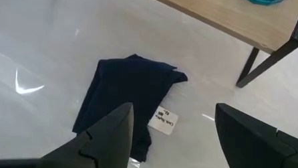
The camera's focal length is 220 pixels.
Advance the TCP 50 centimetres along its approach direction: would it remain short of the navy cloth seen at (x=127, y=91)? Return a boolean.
false
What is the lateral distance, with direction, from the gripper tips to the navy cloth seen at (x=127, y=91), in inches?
The arm's lateral step to align the jaws with the navy cloth seen at (x=127, y=91) is 2.3 inches left.
